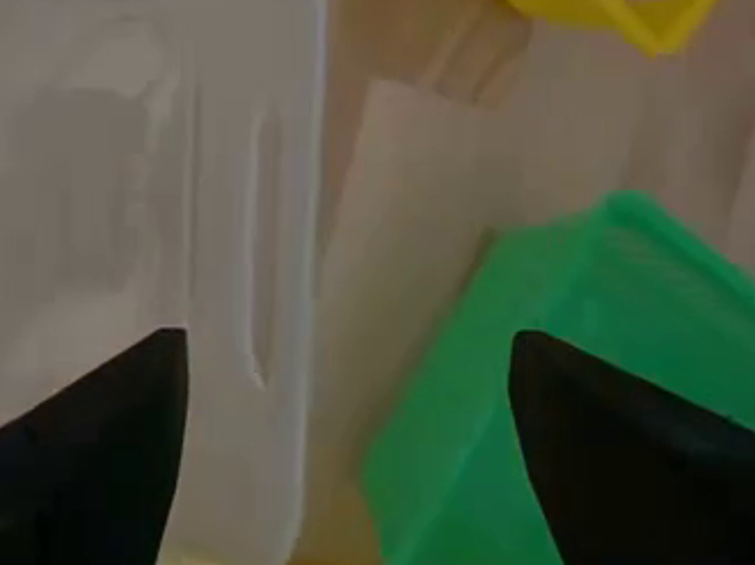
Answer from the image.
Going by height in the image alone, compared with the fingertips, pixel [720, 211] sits higher.
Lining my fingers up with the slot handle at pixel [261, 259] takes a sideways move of 0.8 inches left.
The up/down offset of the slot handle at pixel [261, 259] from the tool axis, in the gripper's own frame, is 0.8 inches down.
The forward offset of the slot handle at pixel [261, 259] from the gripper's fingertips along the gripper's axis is 3.9 inches.
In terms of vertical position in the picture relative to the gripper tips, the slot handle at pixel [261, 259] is further up.
